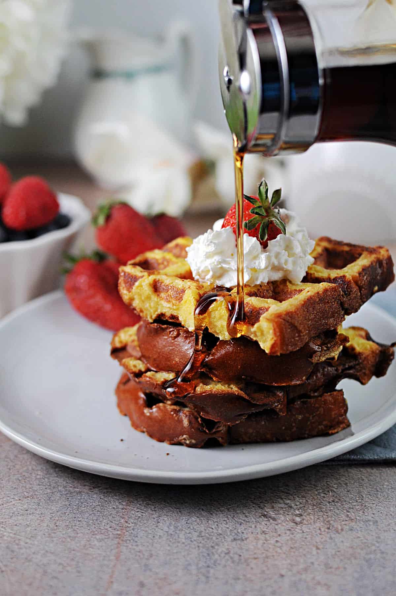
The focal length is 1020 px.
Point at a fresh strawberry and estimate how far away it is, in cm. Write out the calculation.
Pixel: (98, 292)
Edge pixels: (72, 257), (121, 328)
Size in the image = √((121 - 72)² + (328 - 257)²) = 86 px
True size ≈ 4.4 cm
Depth = focal length · true size / size in the image = 1020 · 4.4 / 86 = 52.2 cm
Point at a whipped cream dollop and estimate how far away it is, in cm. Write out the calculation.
Pixel: (257, 258)
Edge pixels: (186, 260), (312, 250)
Size in the image = √((312 - 186)² + (260 - 250)²) = 126 px
True size ≈ 4.9 cm
Depth = focal length · true size / size in the image = 1020 · 4.9 / 126 = 39.7 cm
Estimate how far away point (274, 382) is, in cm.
38.4
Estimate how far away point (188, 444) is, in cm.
40.1
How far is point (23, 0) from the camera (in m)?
0.62
